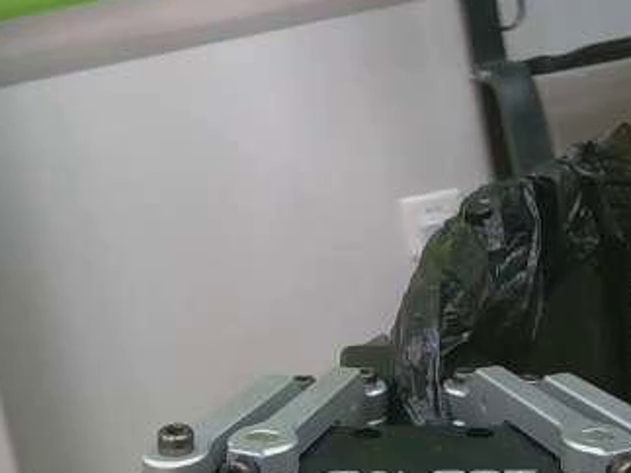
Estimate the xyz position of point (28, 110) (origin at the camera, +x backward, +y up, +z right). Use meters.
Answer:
(-1.052, 0.170, -0.385)

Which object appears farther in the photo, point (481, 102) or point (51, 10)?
point (51, 10)

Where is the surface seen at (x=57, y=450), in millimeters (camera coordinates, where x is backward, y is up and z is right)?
(-1143, -304, -365)

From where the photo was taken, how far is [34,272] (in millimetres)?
1094

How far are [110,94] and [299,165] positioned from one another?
0.888 feet

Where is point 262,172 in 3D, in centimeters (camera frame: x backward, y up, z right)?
(-105.1, 8.7, -7.0)

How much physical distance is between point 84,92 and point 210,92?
168mm

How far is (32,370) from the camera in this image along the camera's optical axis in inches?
44.15

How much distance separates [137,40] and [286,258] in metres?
0.35

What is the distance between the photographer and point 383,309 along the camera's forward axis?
3.524ft

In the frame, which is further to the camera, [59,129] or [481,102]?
[59,129]

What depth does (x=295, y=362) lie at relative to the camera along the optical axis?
1.10m

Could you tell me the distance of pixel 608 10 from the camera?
987 mm

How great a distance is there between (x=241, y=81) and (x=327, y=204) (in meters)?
0.20

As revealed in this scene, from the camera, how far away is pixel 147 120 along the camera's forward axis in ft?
3.43

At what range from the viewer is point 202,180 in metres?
1.06

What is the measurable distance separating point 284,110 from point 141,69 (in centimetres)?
19.8

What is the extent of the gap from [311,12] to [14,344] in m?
0.62

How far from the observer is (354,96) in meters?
1.02

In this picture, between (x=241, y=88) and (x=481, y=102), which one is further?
(x=241, y=88)

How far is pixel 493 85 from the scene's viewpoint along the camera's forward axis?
78.7 centimetres
